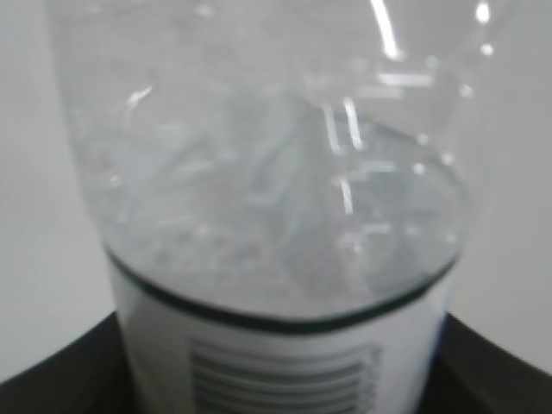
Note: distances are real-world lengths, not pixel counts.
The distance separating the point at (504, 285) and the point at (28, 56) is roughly 19.5 inches.
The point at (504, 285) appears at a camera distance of 14.0 inches.
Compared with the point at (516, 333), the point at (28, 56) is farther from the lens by 3.6 inches.
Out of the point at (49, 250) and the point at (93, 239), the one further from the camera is the point at (93, 239).
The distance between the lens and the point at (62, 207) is 16.7 inches.
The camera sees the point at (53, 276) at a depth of 15.5 inches.
